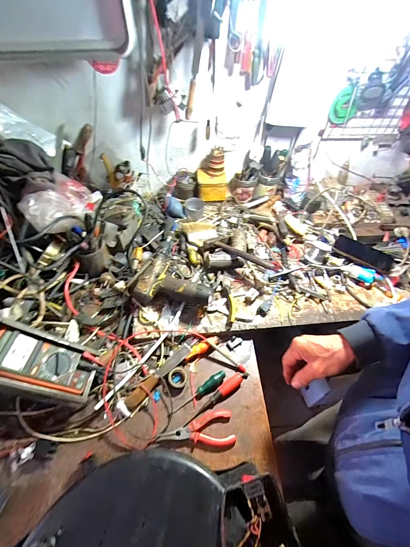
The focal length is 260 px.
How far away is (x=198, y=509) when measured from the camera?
1.175 feet

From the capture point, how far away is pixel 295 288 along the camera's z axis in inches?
26.06

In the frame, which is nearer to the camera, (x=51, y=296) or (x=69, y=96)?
(x=51, y=296)

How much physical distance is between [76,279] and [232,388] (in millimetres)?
462

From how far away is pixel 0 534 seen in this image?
1.332 ft

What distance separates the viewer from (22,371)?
17.80 inches

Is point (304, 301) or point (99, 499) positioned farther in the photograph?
point (304, 301)

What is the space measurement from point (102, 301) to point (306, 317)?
52.1 centimetres

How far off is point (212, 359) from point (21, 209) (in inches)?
21.96

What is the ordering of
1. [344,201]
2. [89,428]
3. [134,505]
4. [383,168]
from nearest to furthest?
[134,505] → [89,428] → [344,201] → [383,168]

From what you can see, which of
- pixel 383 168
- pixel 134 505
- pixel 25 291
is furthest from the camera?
pixel 383 168

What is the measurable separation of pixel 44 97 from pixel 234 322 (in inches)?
30.85

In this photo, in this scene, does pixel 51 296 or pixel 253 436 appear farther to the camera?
pixel 51 296

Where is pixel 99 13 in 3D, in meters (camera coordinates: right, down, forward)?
(-0.219, -0.542, 0.534)

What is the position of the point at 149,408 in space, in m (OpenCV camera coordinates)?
(-0.114, 0.277, 0.526)

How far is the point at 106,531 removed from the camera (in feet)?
1.133

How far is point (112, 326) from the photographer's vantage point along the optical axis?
0.629 m

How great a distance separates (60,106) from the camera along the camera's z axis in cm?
71.3

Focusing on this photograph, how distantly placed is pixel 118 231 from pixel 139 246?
0.229ft

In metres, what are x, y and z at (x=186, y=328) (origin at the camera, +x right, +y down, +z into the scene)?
(-0.043, 0.129, 0.605)

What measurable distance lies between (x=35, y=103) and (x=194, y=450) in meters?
0.951

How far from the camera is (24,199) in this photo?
1.961 feet

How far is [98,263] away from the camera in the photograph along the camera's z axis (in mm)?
668
